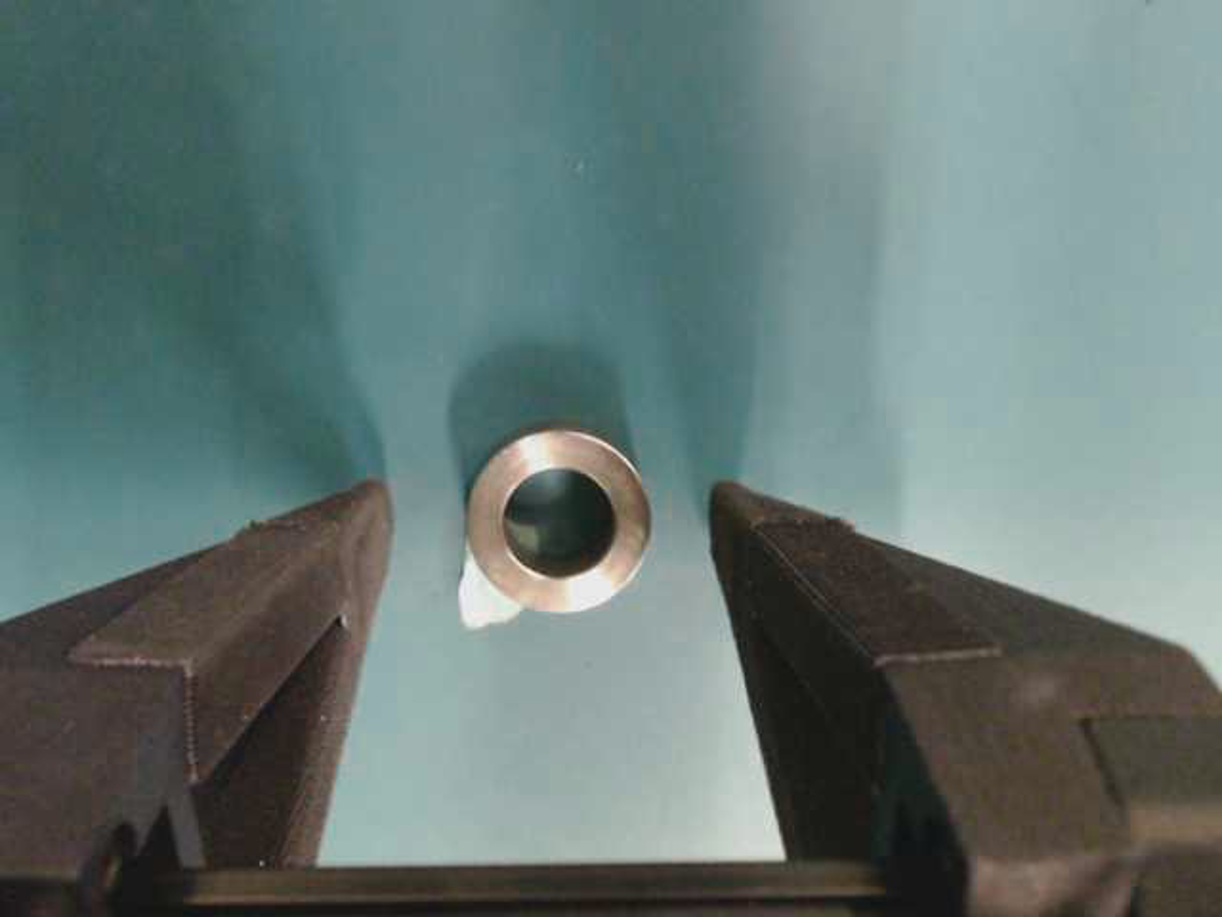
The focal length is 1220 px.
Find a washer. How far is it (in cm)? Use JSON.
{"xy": [560, 522], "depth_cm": 16.3}
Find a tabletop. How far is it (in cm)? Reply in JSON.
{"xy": [995, 287], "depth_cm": 15.9}
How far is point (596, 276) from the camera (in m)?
0.16
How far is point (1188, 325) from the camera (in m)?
0.16
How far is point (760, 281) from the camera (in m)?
0.16
